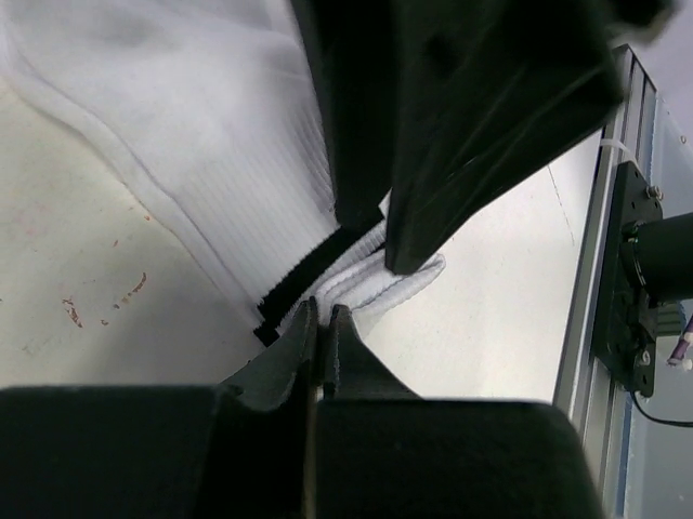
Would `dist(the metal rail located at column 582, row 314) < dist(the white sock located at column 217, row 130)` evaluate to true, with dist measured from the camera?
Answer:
no
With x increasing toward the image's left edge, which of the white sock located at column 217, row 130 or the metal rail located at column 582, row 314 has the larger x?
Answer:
the white sock
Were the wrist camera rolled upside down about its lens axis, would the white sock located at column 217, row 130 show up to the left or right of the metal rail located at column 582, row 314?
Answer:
right
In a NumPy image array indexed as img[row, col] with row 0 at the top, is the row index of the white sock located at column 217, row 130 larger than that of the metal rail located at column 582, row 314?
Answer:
no
